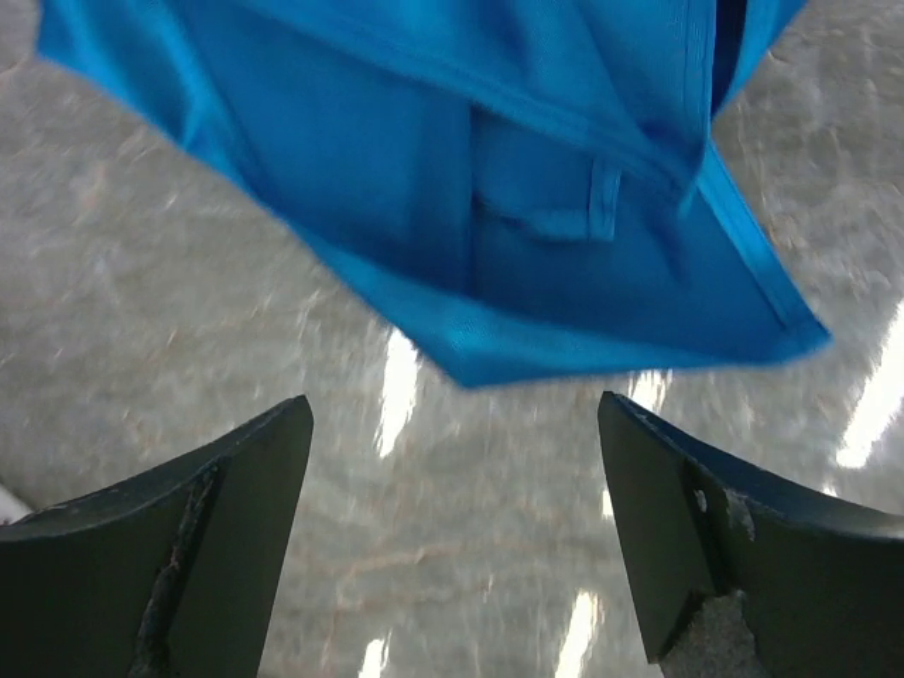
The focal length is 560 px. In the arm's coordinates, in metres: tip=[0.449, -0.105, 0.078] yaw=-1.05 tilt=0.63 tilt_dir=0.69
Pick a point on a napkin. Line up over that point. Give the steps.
Napkin: at (537, 184)
Where the gripper would land: (469, 365)
Error right in the image ≈ 0.021 m
Error up in the image ≈ 0.059 m
Image right, in the arm's axes = (cos(yaw), sin(yaw)) = (cos(-1.05), sin(-1.05)) = (0.498, -0.867)
Image up, in the arm's axes = (-sin(yaw), cos(yaw)) = (0.867, 0.498)
Move = error right × image right + error up × image up = 0.021 × (0.498, -0.867) + 0.059 × (0.867, 0.498) = (0.062, 0.011) m
Target = tip + move = (0.449, -0.105) + (0.062, 0.011) = (0.511, -0.094) m
Length of the move = √(0.062² + 0.011²) = 0.063 m
Lined up before moving (within 0.02 m)? 0.063 ≥ 0.02, so no
